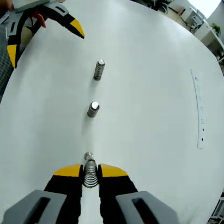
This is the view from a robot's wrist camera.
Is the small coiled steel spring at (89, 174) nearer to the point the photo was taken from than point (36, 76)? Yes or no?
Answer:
Yes
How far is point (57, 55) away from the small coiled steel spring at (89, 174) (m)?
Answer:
0.263m
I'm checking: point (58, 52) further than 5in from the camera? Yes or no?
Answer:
Yes
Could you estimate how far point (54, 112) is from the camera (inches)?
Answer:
8.0in
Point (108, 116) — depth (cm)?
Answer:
23.0cm
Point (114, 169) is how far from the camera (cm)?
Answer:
9.4cm
